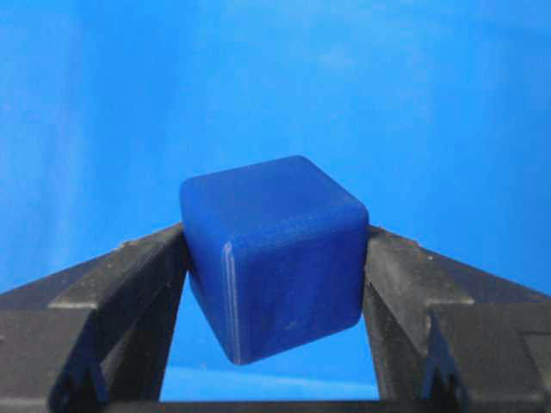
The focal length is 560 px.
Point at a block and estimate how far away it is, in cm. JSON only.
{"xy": [273, 257], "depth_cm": 12.8}
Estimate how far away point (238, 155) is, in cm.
37.5
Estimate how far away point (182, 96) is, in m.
0.381
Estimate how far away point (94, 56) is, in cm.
37.9
